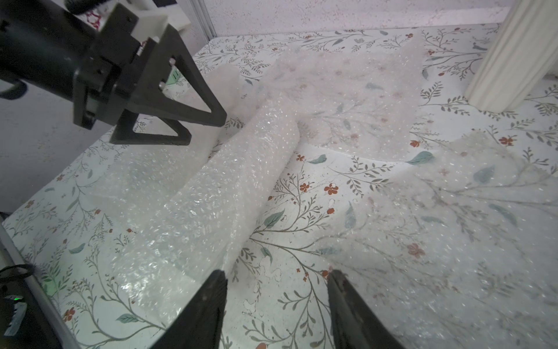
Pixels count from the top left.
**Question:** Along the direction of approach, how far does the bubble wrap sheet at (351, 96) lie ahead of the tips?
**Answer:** 0.311 metres

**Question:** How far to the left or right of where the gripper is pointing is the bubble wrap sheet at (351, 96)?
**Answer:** 0.133 metres right

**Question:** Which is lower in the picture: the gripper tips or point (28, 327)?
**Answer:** Point (28, 327)

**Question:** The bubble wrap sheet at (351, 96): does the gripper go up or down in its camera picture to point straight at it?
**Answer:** Up

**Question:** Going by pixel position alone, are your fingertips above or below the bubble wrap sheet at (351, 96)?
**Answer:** Below

